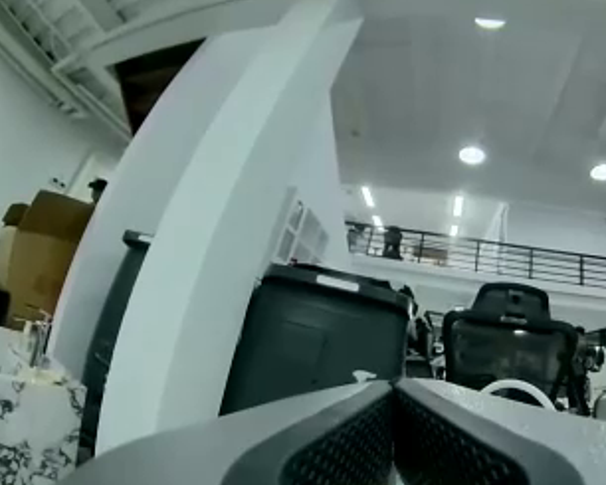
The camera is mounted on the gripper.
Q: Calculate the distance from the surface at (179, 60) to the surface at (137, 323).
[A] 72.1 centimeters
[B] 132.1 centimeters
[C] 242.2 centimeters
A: [C] 242.2 centimeters
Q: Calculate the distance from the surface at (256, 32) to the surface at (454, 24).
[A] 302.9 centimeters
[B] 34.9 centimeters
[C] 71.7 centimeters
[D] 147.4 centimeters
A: [A] 302.9 centimeters
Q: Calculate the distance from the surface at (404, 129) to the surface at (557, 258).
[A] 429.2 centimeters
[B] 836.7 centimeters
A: [A] 429.2 centimeters
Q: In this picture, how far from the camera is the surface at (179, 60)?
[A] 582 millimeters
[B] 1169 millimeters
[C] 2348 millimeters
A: [C] 2348 millimeters
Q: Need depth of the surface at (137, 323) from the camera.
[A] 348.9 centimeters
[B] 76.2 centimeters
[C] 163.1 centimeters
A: [B] 76.2 centimeters
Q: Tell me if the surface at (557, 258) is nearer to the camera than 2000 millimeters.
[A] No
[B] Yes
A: [A] No
